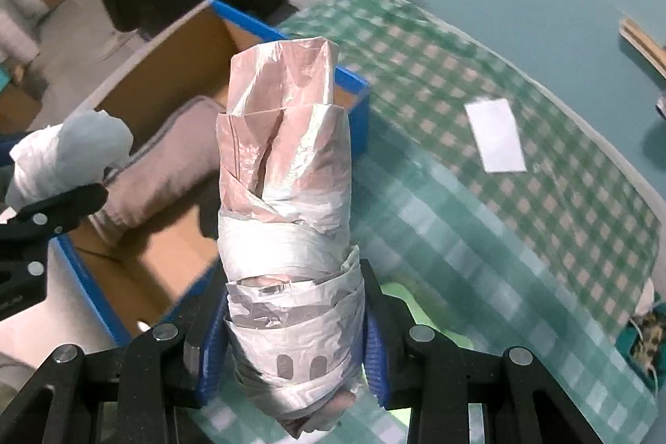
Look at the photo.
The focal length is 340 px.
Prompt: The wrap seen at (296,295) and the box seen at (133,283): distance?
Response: Around 331 mm

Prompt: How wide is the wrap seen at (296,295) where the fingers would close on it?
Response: Around 35 mm

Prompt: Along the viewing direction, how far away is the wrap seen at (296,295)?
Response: Around 75 mm

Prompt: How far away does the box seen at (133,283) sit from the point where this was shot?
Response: Around 340 mm

